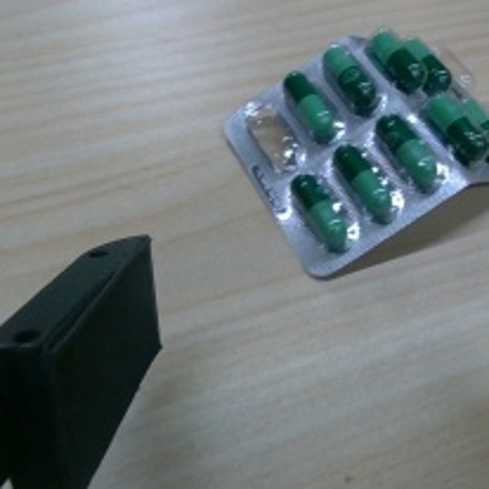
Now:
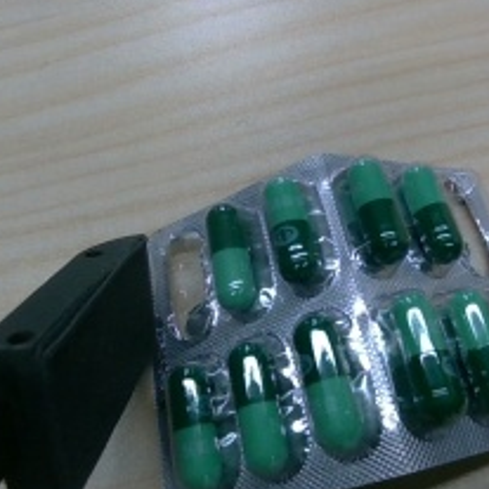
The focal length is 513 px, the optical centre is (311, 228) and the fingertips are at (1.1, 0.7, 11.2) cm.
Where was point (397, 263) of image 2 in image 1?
[418, 90]
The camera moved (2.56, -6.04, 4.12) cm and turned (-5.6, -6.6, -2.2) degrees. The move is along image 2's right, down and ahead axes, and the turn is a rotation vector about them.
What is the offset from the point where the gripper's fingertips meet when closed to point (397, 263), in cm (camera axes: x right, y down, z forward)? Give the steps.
Match in image 1: (418, 90)
Lens distortion: small
With the camera's turn undone = (418, 90) rotated by (5.6, 6.6, 2.2) degrees = (493, 35)
Shift in y = 35 − 263 = -228 px
Pixels from centre = 35 − 228 = -193 px
Depth = (focal length × move down − pixels from centre × move ahead) ÷ shift = (513 × (-6.04) − (-193) × 4.12) ÷ (-228) = (-3098.52 − (-795.16)) ÷ (-228) = -2303.36 ÷ (-228) = 10.1 cm
Right of the camera = (x − centre x) × depth ÷ focal length = (397 − 311) × 10.1 ÷ 513 = 1.7 cm
Down from the camera = (y − centre y) × depth ÷ focal length = (263 − 228) × 10.1 ÷ 513 = 0.7 cm
From the fingertips = (right, down, depth) − fingertips = (1.7, 0.7, 10.1) − (1.1, 0.7, 11.2) = (0.6, 0.0, -1.1) cm
Would the fingertips close on that exact spot? yes
